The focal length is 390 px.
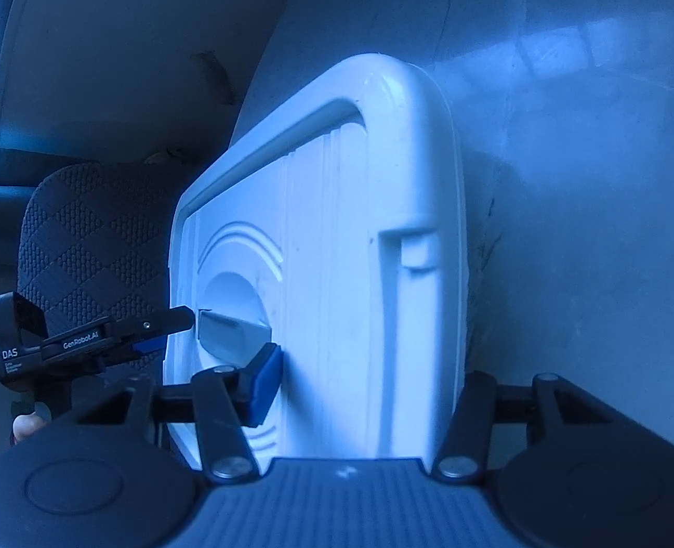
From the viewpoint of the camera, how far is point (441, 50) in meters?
0.188

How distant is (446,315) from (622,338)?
0.093m

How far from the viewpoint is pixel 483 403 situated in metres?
0.081

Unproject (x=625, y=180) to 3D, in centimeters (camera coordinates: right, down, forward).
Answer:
(11.9, -3.8, 12.4)

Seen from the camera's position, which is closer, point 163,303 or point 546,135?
point 546,135

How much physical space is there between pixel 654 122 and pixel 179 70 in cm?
61.1

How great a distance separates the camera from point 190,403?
91 millimetres

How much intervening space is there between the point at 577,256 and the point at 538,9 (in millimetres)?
131

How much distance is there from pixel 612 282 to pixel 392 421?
10.7 cm

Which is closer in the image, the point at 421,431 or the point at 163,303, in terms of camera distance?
the point at 421,431

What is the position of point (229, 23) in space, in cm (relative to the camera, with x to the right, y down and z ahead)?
(-14.5, -33.0, 42.3)

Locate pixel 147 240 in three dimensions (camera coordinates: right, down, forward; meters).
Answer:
(-0.313, -0.052, 0.584)

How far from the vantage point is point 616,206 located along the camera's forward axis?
0.127 metres

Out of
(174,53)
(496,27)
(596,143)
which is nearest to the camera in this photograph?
(596,143)

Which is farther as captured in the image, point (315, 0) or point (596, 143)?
point (315, 0)

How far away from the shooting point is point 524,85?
0.511ft

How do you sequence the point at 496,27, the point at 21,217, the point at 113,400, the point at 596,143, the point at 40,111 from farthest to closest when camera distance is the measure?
the point at 21,217 → the point at 40,111 → the point at 496,27 → the point at 596,143 → the point at 113,400

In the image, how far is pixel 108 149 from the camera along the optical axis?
1.817 feet

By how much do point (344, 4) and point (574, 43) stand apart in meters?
0.183

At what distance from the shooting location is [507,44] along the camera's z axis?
6.33 inches

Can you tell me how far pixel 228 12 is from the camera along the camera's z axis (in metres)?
0.401

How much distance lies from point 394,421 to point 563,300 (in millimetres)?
96

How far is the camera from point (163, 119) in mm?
626
